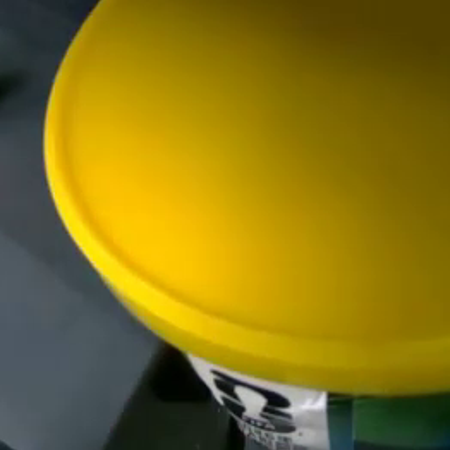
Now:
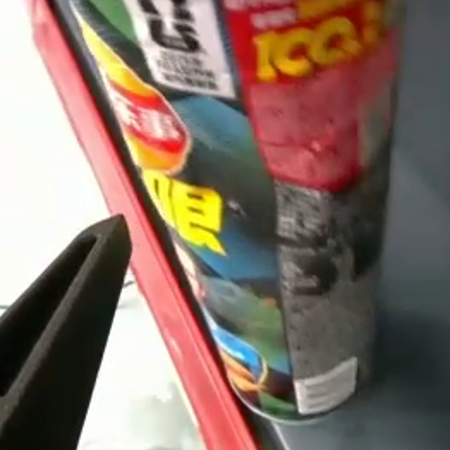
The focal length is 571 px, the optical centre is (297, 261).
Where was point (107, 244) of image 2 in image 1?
on the gripper
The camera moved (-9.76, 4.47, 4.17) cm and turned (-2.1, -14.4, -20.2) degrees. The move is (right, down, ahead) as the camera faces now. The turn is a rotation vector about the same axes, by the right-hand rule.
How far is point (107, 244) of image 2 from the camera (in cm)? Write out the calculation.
In image 1: it moves with the camera, so can't triangulate
Estimated depth ≈ 11.2 cm
